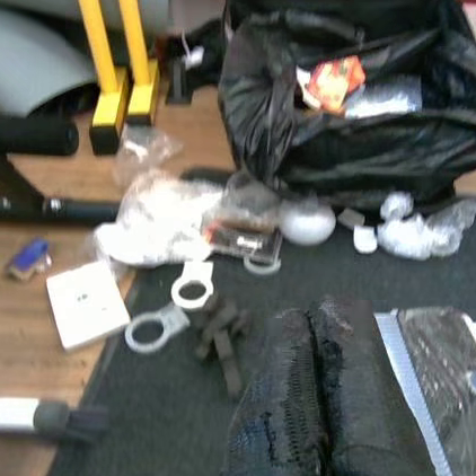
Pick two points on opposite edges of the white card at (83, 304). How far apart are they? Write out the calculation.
Actual size ≈ 9.6 cm
Edges: (53, 315), (119, 293)
Size in the image = √((119 - 53)² + (315 - 293)²) = 70 px
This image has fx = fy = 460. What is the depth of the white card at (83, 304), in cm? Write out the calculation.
Distance from the camera = focal length × actual size / size in the image = 460 × 9.6 / 70 = 63.1 cm
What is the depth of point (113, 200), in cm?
86.7
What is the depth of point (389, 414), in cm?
6.3
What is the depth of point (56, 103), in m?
1.07
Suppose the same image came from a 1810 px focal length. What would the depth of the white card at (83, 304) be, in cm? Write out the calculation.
Distance from the camera = focal length × actual size / size in the image = 1810 × 9.6 / 70 = 248.2 cm
